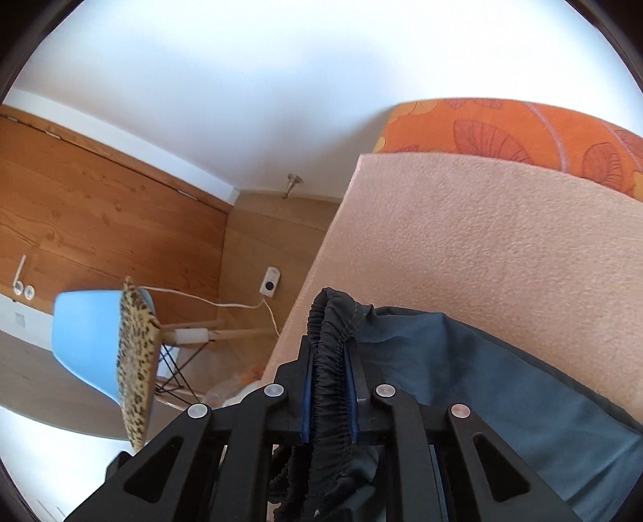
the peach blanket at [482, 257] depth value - 0.137 m.
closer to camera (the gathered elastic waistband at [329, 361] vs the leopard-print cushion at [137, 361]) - The gathered elastic waistband.
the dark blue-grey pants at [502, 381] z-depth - 0.107 m.
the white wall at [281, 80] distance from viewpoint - 0.271 m.
